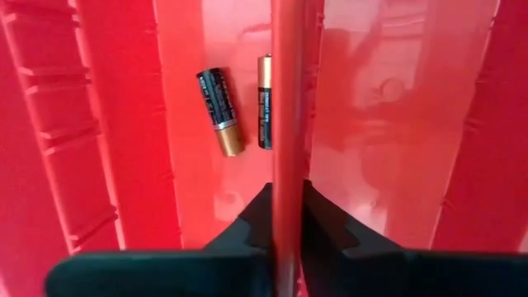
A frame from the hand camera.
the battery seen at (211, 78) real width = 14 mm
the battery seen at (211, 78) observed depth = 147 mm
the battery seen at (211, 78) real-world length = 51 mm
